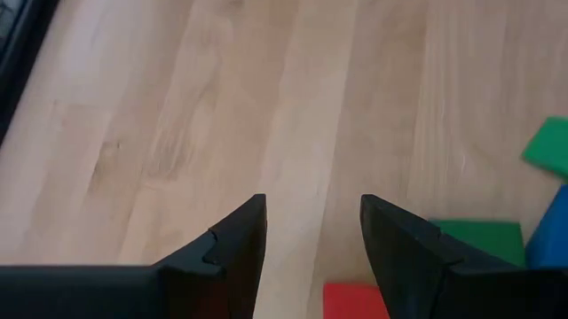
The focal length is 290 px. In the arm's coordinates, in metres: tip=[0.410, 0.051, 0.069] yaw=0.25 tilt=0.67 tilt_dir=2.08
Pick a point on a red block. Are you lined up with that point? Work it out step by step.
Red block: at (353, 301)
Going straight down, the gripper lands at: (327, 227)
Gap right in the picture ≈ 0.013 m
Gap up in the picture ≈ -0.042 m
Picture right, in the arm's axes = (cos(yaw), sin(yaw)) = (cos(0.25), sin(0.25)) = (0.969, 0.247)
Picture up, in the arm's axes = (-sin(yaw), cos(yaw)) = (-0.247, 0.969)
Move = gap right * picture right + gap up * picture up = 0.013 * (0.969, 0.247) + (-0.042) * (-0.247, 0.969) = (0.023, -0.037) m
Goal = tip + move = (0.410, 0.051) + (0.023, -0.037) = (0.433, 0.014) m
Distance to move = sqrt(0.023^2 + (-0.037)^2) = 0.044 m
Lined up (within 0.02 m)? 0.044 >= 0.02, so no
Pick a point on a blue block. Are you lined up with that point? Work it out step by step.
Blue block: at (547, 247)
Going straight down, the gripper lands at: (327, 227)
Gap right in the picture ≈ 0.105 m
Gap up in the picture ≈ -0.012 m
Picture right, in the arm's axes = (cos(yaw), sin(yaw)) = (cos(0.25), sin(0.25)) = (0.969, 0.247)
Picture up, in the arm's axes = (-sin(yaw), cos(yaw)) = (-0.247, 0.969)
Move = gap right * picture right + gap up * picture up = 0.105 * (0.969, 0.247) + (-0.012) * (-0.247, 0.969) = (0.105, 0.014) m
Goal = tip + move = (0.410, 0.051) + (0.105, 0.014) = (0.515, 0.065) m
Distance to move = sqrt(0.105^2 + 0.014^2) = 0.106 m
Lined up (within 0.02 m)? 0.106 >= 0.02, so no
